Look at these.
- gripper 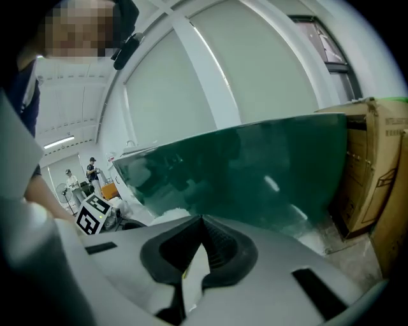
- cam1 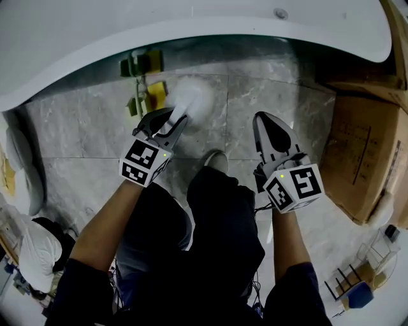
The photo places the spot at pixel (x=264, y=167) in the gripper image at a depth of 7.5 inches.
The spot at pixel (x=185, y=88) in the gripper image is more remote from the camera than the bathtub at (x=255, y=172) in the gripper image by 28.8 inches.
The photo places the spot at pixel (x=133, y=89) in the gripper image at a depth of 50.2 inches.
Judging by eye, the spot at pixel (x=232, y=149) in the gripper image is 7.5 inches from the camera.
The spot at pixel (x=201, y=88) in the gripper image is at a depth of 34.2 inches.
